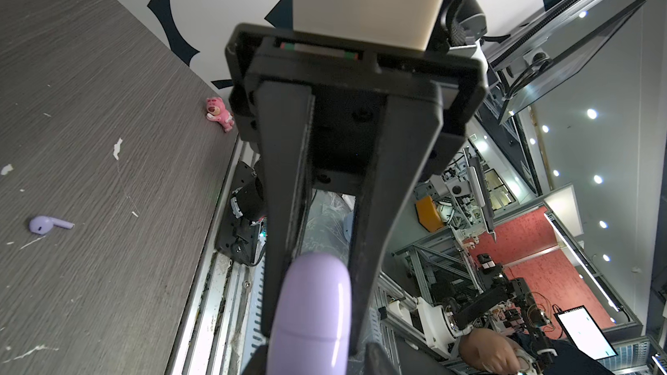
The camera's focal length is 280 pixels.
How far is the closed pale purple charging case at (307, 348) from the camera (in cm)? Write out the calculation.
Physical span ≈ 1.9 cm
Edge pixels: (268, 345), (348, 353)
Span in pixels = √((348 - 268)² + (353 - 345)²) = 80 px
Depth = focal length × physical span / span in pixels = 280 × 1.9 / 80 = 6.7 cm
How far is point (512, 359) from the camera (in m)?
0.754
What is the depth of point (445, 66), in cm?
10.2
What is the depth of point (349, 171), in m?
0.134
